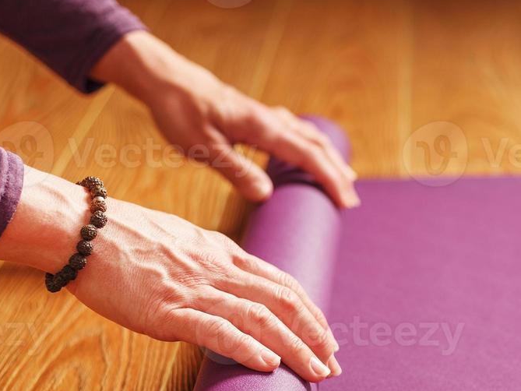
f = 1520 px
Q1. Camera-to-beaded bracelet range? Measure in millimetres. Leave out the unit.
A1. 891

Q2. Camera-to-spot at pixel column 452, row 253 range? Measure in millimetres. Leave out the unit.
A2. 1137

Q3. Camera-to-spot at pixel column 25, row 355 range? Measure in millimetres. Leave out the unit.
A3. 1032

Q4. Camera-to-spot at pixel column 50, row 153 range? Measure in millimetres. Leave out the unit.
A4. 1320

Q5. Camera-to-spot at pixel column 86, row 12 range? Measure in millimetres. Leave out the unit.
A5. 1108

